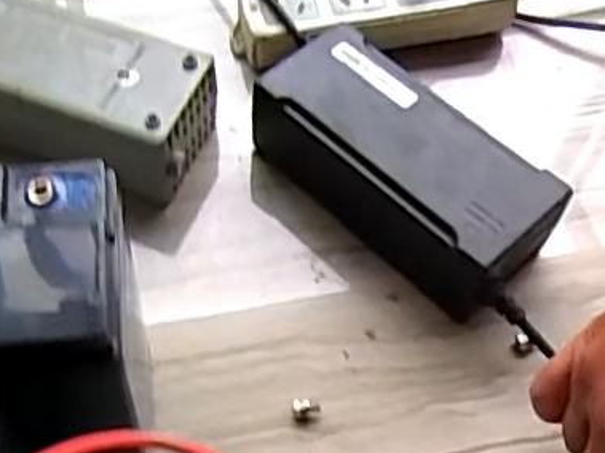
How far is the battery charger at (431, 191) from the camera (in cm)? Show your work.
Edge pixels: (281, 59), (526, 264)
True span ≈ 17.6 cm
Span in the image = √((526 - 281)² + (264 - 59)²) = 319 px
Focal length ≈ 900 px
Depth = focal length × true span / span in the image = 900 × 17.6 / 319 = 49.7 cm
